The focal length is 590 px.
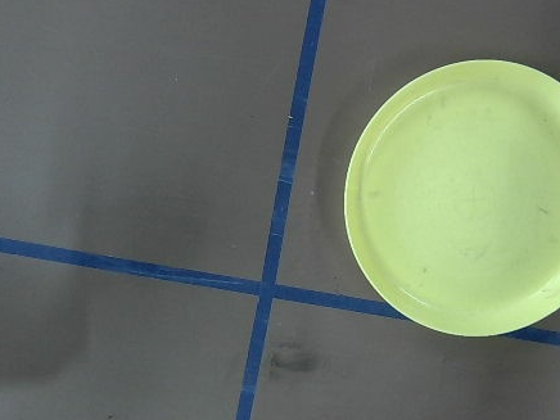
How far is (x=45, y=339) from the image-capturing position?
1.384 ft

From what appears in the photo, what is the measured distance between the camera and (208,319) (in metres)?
0.418

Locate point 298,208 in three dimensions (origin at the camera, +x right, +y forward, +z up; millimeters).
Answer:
(13, 409, 1)

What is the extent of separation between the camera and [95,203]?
41.2 centimetres

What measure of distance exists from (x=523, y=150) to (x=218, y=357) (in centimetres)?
25.6

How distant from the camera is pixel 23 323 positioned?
1.382 ft

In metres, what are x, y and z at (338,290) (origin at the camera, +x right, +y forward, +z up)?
(0.041, 0.414, -0.057)

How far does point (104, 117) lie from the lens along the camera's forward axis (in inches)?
16.00

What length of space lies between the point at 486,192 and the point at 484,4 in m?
0.126

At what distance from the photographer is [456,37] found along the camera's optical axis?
395 mm

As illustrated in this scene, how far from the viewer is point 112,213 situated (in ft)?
1.353

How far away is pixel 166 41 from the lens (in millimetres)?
401

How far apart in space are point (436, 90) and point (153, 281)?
23.2cm

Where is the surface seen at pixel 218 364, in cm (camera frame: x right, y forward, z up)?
(-4.3, 42.1, -10.9)

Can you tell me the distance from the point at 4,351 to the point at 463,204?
1.092 ft

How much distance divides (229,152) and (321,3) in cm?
11.6

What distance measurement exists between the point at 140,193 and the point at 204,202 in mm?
43

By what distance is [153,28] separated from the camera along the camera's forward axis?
1.313 feet
